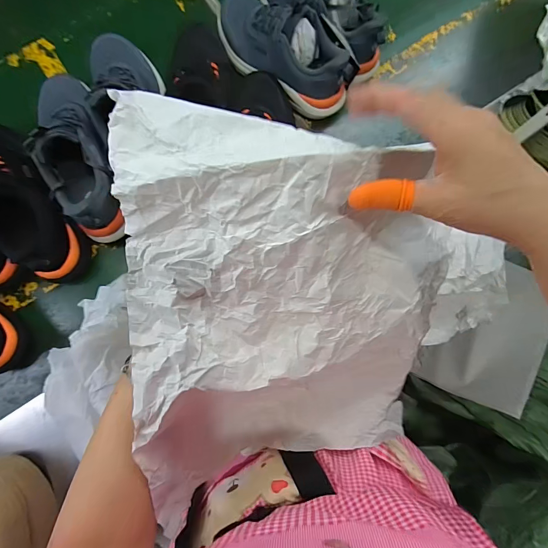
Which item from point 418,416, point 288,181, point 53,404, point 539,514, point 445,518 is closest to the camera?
point 288,181

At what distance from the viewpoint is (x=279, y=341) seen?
0.291m

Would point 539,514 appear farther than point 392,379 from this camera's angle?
Yes

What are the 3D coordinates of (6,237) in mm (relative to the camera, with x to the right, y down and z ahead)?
(-390, -52, 483)

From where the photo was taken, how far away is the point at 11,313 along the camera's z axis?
0.550 meters

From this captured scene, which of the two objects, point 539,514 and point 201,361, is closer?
point 201,361

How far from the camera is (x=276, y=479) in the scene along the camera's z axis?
352 mm

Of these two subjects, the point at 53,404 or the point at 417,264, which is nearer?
the point at 417,264

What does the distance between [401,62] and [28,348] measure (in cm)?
88.5

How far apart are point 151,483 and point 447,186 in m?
0.305

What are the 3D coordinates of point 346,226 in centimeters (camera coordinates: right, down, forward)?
(5.8, -3.8, 27.1)

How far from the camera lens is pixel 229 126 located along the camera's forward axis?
231 millimetres

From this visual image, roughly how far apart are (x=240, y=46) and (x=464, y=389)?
3.015ft

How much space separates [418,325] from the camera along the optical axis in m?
0.372

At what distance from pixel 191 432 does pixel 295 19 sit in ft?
1.981

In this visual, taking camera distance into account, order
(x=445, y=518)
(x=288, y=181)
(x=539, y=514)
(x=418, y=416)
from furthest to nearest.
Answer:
(x=418, y=416) → (x=539, y=514) → (x=445, y=518) → (x=288, y=181)

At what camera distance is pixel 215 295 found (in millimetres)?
261

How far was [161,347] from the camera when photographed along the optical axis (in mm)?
247

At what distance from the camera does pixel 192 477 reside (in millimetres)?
320

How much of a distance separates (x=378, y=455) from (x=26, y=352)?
584 millimetres

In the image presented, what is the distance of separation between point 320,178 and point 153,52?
61.4 cm

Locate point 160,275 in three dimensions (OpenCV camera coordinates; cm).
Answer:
(-8.4, 0.1, 24.9)

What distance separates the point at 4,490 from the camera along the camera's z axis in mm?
453
